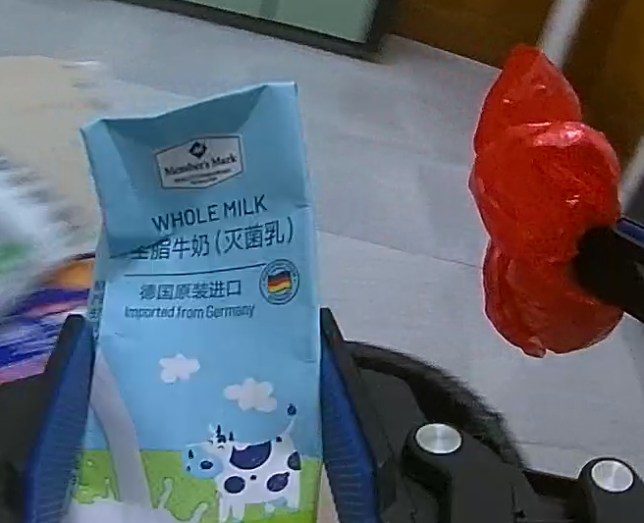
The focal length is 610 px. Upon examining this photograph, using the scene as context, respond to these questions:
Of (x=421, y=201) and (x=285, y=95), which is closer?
(x=285, y=95)

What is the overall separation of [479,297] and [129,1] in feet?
5.383

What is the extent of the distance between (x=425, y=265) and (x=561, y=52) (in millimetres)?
1857

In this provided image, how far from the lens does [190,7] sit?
2029mm

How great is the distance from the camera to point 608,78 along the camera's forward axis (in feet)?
8.157

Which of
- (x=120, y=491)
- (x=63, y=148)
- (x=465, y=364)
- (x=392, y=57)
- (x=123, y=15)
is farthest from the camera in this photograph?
(x=392, y=57)

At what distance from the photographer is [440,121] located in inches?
77.36

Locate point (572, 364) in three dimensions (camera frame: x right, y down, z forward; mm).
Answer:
(537, 229, 1193)

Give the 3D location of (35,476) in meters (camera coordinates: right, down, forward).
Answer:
(-0.038, 0.031, 0.073)

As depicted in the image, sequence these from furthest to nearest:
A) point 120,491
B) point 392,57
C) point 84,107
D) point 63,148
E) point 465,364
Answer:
point 392,57, point 465,364, point 84,107, point 63,148, point 120,491

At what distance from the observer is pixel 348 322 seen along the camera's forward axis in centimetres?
109.6

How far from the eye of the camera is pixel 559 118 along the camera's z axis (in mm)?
146

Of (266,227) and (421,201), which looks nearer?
(266,227)

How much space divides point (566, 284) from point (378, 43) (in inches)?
85.34

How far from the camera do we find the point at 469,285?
1300mm

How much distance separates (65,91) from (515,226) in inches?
15.24

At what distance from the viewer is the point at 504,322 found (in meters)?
0.179

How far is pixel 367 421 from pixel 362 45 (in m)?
2.239

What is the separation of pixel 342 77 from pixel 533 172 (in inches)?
76.82

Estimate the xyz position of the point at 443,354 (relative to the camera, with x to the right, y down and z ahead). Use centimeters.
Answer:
(22.9, 17.6, 110.5)

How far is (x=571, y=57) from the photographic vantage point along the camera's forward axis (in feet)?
8.480

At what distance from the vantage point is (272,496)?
0.097m
